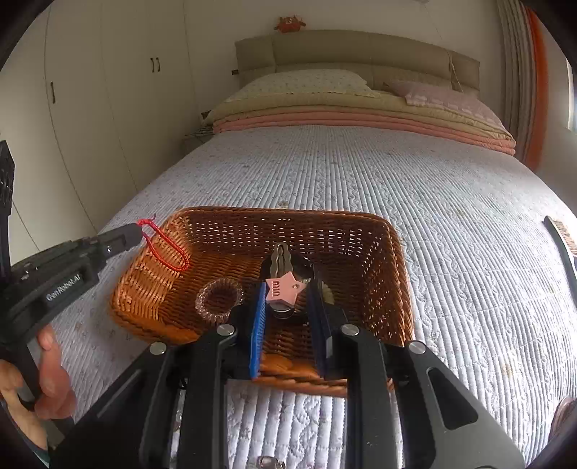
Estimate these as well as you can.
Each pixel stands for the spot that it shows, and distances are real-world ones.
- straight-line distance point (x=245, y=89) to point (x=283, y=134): 41.8cm
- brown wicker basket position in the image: (x=393, y=252)
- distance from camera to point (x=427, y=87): 79.7cm
